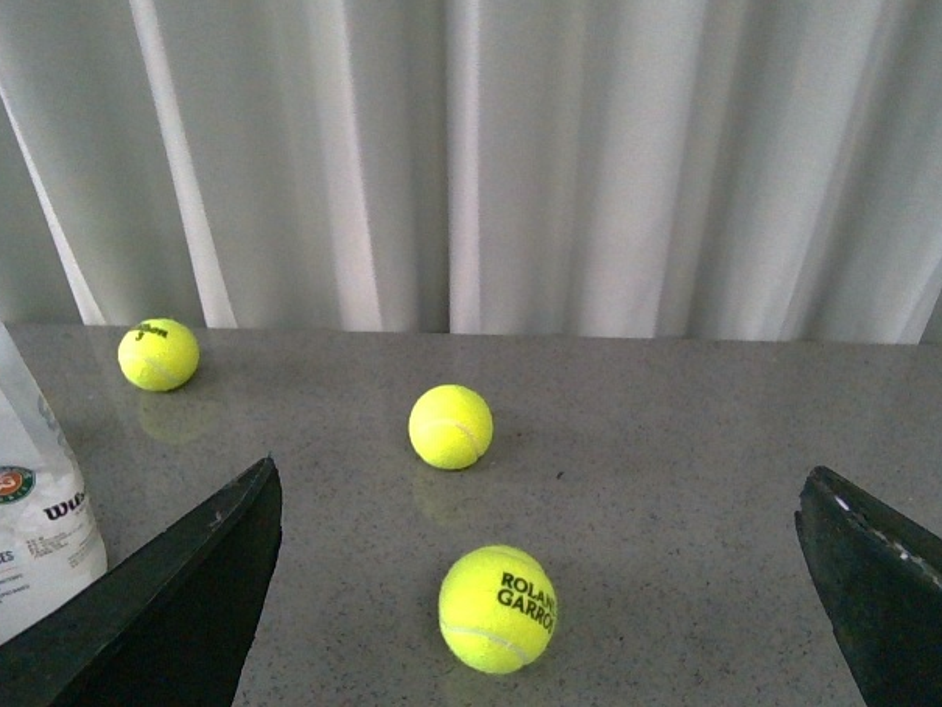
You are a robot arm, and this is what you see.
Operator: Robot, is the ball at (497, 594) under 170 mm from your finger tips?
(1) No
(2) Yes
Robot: 1
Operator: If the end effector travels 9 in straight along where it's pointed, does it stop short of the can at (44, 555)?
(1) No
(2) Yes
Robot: 1
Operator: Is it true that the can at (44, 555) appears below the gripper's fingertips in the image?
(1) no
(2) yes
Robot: 2
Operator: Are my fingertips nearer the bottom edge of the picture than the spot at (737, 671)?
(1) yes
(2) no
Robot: 2
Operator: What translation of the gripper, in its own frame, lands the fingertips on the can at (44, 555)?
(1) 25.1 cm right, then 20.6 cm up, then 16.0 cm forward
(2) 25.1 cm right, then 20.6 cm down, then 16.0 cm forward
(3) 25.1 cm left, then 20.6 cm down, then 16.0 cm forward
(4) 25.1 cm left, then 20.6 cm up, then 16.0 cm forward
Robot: 3
